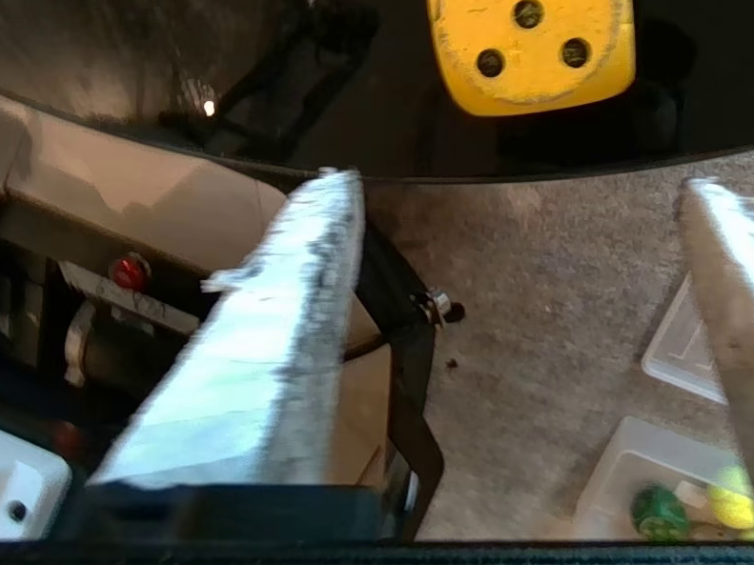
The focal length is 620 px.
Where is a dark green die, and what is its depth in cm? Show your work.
Position in the image: (659, 512)
Edges: (630, 512), (686, 512)
Span in the image = 686 - 630 = 56 px
Real span ≈ 6.8 cm
Distance = focal length * real span / span in the image = 620 * 6.8 / 56 = 75.3 cm
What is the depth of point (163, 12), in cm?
21.3
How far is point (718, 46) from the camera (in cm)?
16.1
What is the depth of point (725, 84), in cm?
16.4
